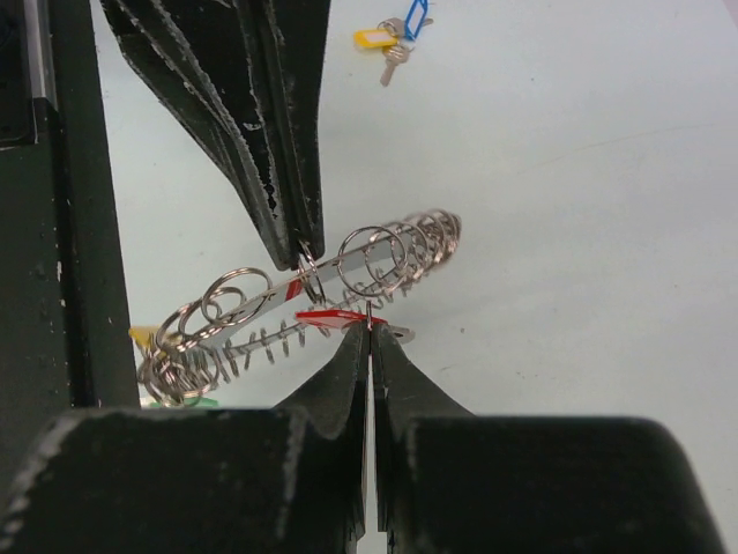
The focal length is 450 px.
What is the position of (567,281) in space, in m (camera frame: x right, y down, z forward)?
(0.178, 0.004, 0.402)

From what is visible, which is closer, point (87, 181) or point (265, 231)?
point (265, 231)

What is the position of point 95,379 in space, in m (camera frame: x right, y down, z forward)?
(-0.194, 0.073, 0.318)

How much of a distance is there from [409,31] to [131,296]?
355 millimetres

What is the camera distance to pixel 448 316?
0.374m

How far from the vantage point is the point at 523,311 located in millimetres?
387

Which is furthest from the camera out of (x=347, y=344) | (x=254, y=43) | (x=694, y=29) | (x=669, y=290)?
(x=694, y=29)

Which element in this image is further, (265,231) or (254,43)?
(265,231)

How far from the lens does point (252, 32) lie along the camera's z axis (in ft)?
0.326

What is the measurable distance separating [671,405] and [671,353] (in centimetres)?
4.6

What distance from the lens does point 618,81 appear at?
1.576ft

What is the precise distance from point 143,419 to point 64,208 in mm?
390

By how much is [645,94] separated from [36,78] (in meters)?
0.584

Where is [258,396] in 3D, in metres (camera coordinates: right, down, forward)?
(-0.081, 0.086, 0.328)

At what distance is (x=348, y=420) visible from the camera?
7.2cm

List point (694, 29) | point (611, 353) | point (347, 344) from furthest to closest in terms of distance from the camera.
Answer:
point (694, 29) > point (611, 353) > point (347, 344)

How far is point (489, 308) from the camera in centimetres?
38.3

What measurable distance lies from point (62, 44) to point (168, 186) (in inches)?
6.59

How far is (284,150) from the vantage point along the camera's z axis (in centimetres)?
11.8

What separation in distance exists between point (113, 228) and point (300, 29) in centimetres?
31.2

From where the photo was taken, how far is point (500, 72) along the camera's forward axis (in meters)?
0.459

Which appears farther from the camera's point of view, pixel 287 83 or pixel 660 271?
pixel 660 271

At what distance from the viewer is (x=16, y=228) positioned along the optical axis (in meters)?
0.334
